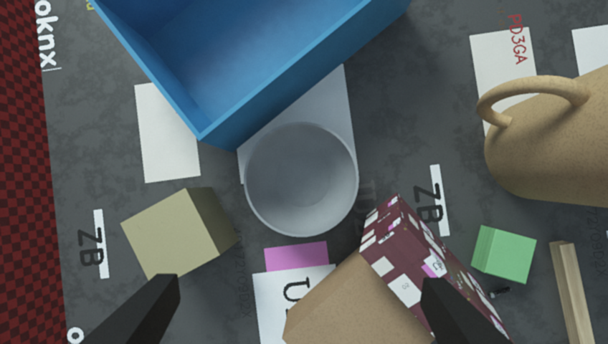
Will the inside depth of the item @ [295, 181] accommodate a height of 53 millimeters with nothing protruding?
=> no
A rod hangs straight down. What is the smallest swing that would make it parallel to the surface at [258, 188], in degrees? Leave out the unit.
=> 29
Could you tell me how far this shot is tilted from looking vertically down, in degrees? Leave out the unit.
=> 3
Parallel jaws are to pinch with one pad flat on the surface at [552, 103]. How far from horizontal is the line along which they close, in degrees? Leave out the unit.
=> 2
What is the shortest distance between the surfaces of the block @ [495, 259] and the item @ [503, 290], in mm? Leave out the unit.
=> 8
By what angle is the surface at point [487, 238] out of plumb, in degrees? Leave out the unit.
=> 0
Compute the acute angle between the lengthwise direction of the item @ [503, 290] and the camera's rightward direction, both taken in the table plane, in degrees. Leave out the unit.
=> 20
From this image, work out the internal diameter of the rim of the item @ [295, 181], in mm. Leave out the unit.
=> 85
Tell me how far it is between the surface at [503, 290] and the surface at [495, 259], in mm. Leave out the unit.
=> 39
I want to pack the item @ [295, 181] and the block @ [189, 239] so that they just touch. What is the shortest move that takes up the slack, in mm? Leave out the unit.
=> 32
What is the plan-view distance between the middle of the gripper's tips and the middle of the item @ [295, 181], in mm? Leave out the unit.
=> 45
